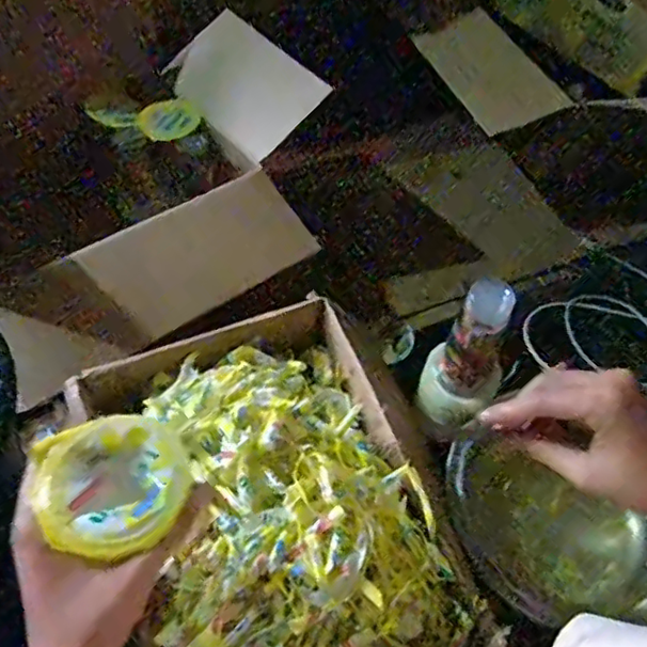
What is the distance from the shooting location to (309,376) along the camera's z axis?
2.052 feet

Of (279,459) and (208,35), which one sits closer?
(279,459)

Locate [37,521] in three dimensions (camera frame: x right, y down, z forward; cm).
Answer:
(-13.8, 9.6, 30.7)

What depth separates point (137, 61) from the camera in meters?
0.805

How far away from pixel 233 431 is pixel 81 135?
46.5 cm

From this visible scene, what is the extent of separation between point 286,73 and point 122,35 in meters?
0.209

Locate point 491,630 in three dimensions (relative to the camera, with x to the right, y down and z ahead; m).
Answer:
(0.125, 0.228, 0.472)

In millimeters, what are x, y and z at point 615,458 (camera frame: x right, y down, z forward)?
(161, 75, 351)

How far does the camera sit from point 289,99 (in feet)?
2.690

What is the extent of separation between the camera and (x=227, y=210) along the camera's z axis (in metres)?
0.695

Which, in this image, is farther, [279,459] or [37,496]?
[279,459]

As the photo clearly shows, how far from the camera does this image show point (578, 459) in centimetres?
36.3

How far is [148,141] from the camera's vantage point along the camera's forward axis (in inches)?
30.10

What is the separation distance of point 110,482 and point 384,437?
11.36 inches

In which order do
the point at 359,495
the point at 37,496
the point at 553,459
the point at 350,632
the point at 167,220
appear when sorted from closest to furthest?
the point at 37,496 → the point at 553,459 → the point at 350,632 → the point at 359,495 → the point at 167,220

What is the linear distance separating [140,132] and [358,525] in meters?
0.538

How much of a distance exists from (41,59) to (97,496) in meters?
0.665

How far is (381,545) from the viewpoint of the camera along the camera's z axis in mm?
483

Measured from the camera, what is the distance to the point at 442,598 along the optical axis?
48.7 centimetres

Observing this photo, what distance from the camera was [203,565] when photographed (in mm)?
463

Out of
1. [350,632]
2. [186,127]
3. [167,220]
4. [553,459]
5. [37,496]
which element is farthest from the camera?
[186,127]

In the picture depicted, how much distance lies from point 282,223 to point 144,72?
298mm

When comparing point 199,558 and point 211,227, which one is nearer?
point 199,558
